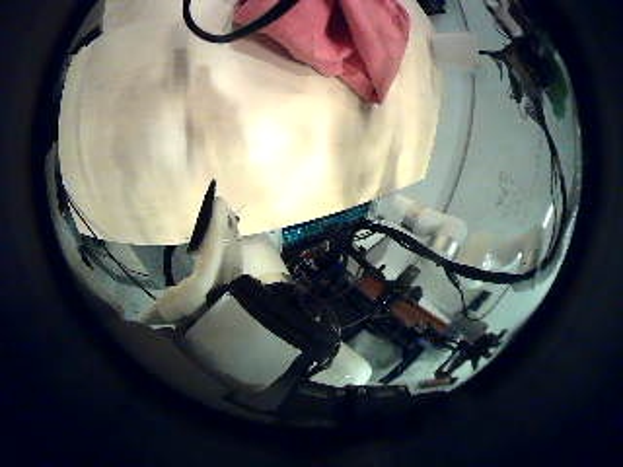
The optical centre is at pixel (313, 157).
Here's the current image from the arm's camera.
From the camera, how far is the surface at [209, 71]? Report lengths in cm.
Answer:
Approx. 13.3 centimetres.
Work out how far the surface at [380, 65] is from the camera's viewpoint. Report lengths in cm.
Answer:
Approx. 18.2 centimetres.
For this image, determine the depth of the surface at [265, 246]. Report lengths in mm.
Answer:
Approx. 230 millimetres.
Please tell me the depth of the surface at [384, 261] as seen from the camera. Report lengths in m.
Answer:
Approx. 1.283 metres.
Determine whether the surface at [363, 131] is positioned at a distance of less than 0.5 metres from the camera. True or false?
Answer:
True.
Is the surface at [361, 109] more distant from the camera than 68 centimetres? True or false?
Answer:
False.
